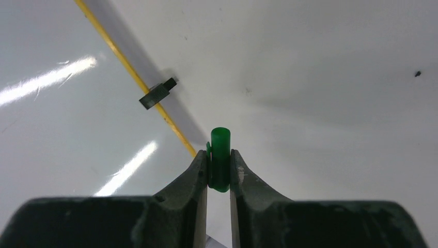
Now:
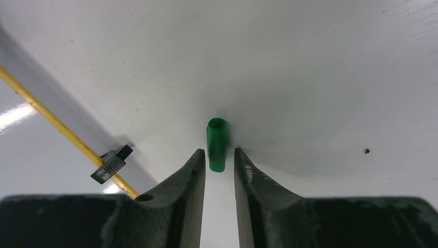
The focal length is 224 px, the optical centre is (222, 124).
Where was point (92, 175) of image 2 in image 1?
[140, 100]
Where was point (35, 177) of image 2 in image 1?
[94, 96]
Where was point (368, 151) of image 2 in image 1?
[418, 73]
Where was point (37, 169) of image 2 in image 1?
[96, 88]
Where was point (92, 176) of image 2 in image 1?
[140, 100]
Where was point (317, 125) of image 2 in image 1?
[366, 44]
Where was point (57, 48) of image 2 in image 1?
out of view
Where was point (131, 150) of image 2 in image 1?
[176, 83]
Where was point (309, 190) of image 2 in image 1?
[343, 126]
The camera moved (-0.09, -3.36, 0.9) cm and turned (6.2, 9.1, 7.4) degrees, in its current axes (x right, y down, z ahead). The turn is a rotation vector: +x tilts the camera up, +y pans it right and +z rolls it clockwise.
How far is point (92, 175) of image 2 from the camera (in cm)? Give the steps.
Match in image 1: (140, 100)
Lens distortion: small
With the camera's turn undone = (140, 100) rotated by (-6.2, -9.1, -7.4) degrees = (96, 137)
Parallax in y = 137 − 175 = -38 px
Pixels from centre = 137 − 124 = 13 px
Depth = (focal length × move down − pixels from centre × move ahead) ÷ parallax = (224 × (-3.36) − 13 × 0.9) ÷ (-38) = (-752.64 − 11.7) ÷ (-38) = -764.34 ÷ (-38) = 20.1 cm
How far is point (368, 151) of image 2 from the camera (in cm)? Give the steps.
Match in image 1: (418, 73)
Lens distortion: small
With the camera's turn undone = (418, 73) rotated by (-6.2, -9.1, -7.4) degrees = (354, 83)
Parallax in y = 83 − 151 = -68 px
Pixels from centre = 83 − 124 = -41 px
Depth = (focal length × move down − pixels from centre × move ahead) ÷ parallax = (224 × (-3.36) − (-41) × 0.9) ÷ (-68) = (-752.64 − (-36.9)) ÷ (-68) = -715.74 ÷ (-68) = 10.5 cm
